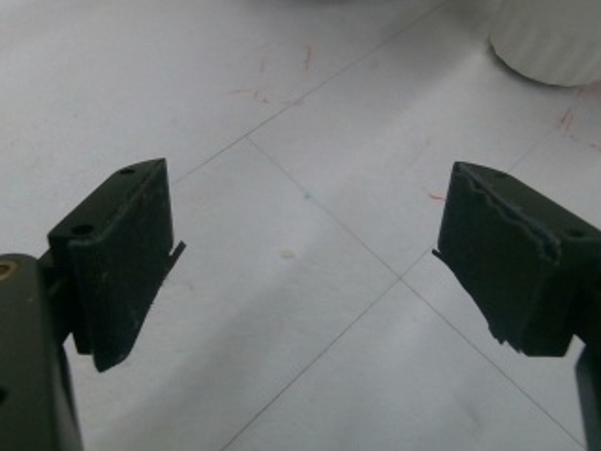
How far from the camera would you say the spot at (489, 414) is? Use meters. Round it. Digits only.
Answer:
0.13
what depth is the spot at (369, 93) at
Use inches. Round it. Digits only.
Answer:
8
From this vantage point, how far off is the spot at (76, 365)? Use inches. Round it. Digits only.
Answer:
5
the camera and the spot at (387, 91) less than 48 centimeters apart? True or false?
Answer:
True
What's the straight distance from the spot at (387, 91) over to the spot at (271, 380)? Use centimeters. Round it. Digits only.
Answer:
14
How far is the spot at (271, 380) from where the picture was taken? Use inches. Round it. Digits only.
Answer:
5
